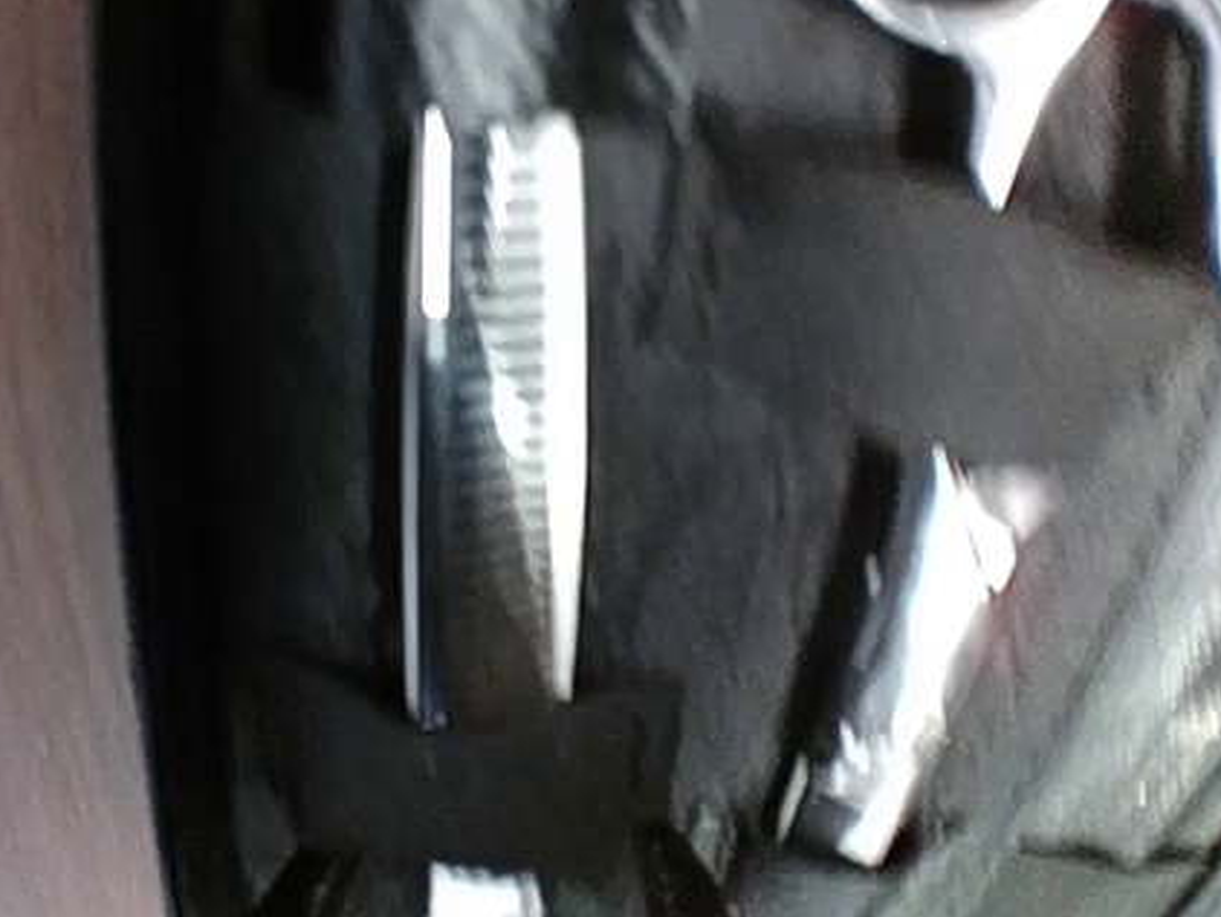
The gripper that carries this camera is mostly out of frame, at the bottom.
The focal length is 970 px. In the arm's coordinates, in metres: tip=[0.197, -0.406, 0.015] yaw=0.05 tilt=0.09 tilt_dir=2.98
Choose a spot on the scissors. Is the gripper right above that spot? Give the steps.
Scissors: at (1017, 39)
Spot straight below the gripper: (494, 875)
Error right in the image ~ 0.032 m
Error up in the image ~ 0.083 m
Image right, in the arm's axes = (cos(yaw), sin(yaw)) = (cos(0.05), sin(0.05)) = (0.999, 0.050)
Image up, in the arm's axes = (-sin(yaw), cos(yaw)) = (-0.050, 0.999)
Move = error right * image right + error up * image up = 0.032 * (0.999, 0.050) + 0.083 * (-0.050, 0.999) = (0.028, 0.085) m
Goal = tip + move = (0.197, -0.406) + (0.028, 0.085) = (0.225, -0.321) m
Length of the move = sqrt(0.028**2 + 0.085**2) = 0.089 m
Lined up (within 0.02 m)? 0.089 >= 0.02, so no
